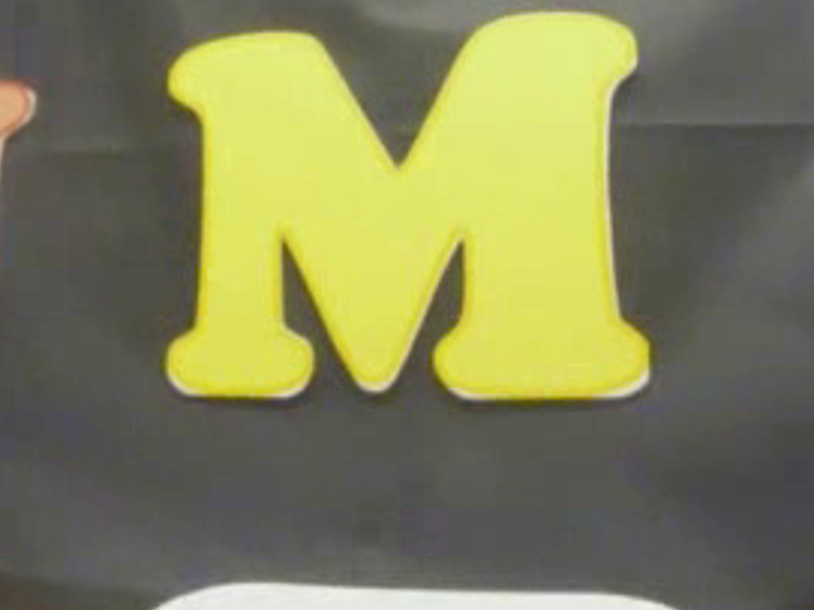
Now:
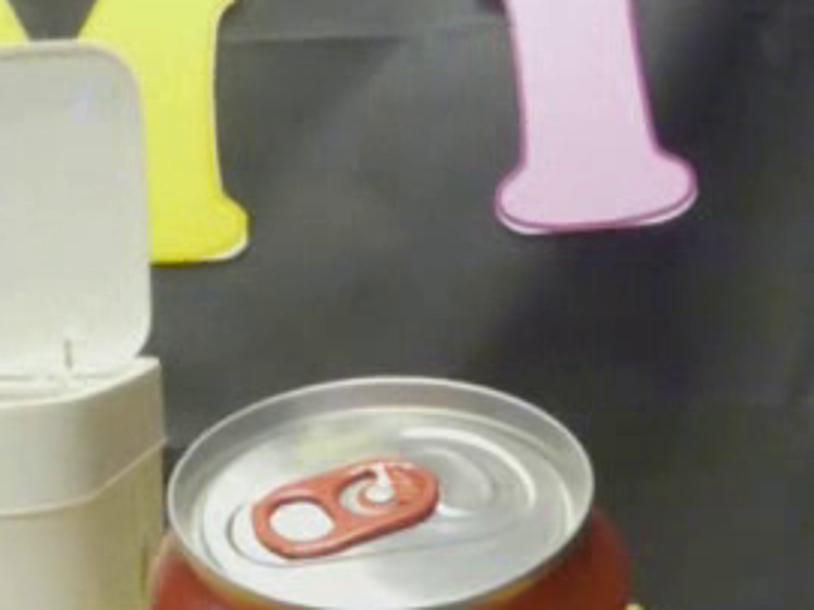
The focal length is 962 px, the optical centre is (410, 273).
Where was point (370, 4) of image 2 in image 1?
[785, 84]
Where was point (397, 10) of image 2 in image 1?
out of view
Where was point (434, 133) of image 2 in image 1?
out of view
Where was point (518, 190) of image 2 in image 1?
out of view
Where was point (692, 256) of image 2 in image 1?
out of view
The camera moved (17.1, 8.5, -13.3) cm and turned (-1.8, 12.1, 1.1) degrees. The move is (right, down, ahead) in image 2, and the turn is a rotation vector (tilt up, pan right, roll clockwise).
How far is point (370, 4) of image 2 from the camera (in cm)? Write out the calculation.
Match in image 1: (785, 84)
Lens distortion: too large to triangulate
Depth ~ 81.5 cm
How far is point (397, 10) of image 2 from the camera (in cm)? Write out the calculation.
Match in image 1: out of view, so can't triangulate
Depth ~ 81.3 cm
